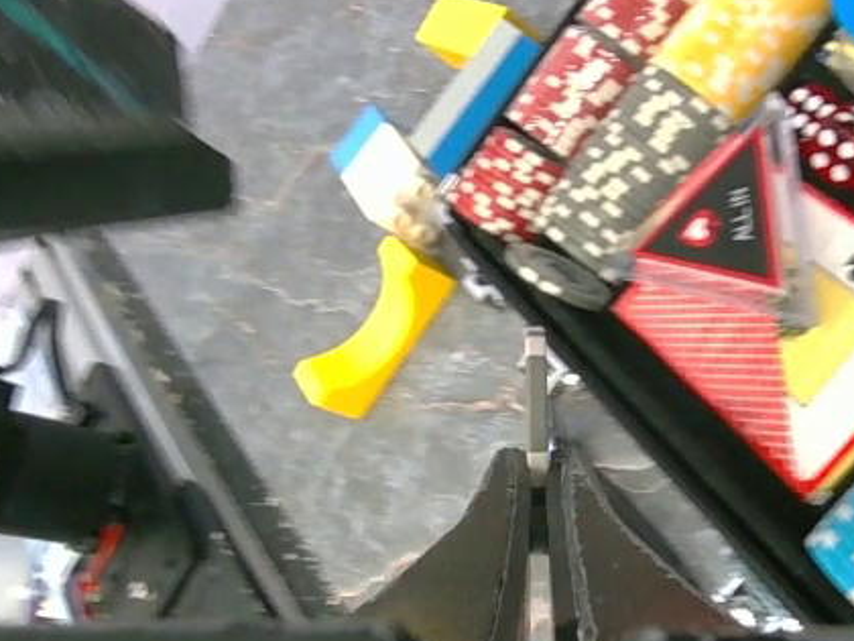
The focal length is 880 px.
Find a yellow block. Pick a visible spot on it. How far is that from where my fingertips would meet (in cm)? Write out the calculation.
Where the fingertips would meet: at (544, 466), depth ≈ 14.9 cm
Yellow block: at (342, 377), depth ≈ 37.4 cm
Forward = object depth - fingertip depth = 37.4 - 14.9 = 22.5 cm
Right of the fingertips ≈ -8.8 cm
Down from the fingertips ≈ -1.2 cm
Distance = sqrt(forward^2 + right^2 + down^2) = sqrt(22.5^2 + (-8.8)^2 + (-1.2)^2) = 24.2 cm
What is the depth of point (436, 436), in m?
0.353
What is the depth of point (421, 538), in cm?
34.1
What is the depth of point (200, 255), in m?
0.524
